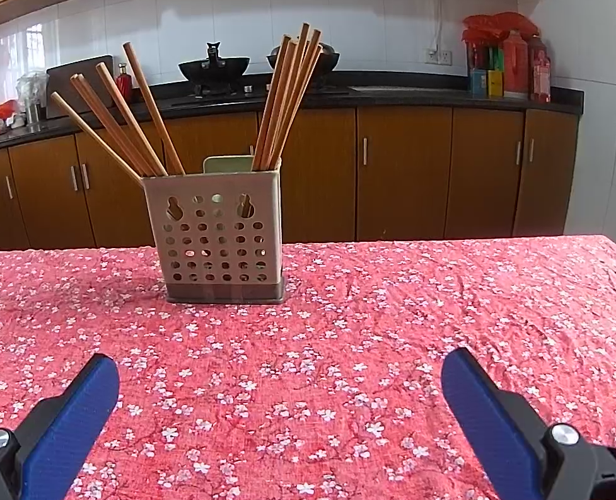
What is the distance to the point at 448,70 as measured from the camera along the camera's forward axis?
1.841 metres

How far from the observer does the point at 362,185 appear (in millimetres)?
1505

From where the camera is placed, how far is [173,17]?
1599 mm

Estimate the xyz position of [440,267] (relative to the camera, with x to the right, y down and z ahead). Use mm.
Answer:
(161, 22, 455)

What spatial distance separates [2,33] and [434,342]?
2.547 metres

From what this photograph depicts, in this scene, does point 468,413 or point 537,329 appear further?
point 537,329

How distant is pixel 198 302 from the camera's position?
1.282ft

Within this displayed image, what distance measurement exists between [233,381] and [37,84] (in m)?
2.076

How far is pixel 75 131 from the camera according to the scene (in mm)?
1273

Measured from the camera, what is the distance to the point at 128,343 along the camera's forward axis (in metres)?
0.325

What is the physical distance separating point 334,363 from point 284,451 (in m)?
0.096

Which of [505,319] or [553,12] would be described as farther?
[553,12]

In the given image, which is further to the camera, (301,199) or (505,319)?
(301,199)

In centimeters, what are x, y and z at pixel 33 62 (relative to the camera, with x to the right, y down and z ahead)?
(-150.4, -104.6, 156.6)

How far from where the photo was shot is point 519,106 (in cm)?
141.4

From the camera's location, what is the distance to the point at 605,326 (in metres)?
0.321

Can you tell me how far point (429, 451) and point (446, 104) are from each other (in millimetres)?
1444

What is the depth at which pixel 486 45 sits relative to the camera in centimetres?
166.4

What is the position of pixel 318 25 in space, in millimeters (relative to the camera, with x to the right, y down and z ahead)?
(69, -1109, 1699)

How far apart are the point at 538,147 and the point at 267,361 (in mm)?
1687

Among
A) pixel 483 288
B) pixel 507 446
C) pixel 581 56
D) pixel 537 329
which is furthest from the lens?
pixel 581 56

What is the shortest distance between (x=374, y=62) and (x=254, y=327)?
181.8 centimetres

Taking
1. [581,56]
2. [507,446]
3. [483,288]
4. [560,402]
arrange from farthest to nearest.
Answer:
[581,56] > [483,288] > [560,402] > [507,446]
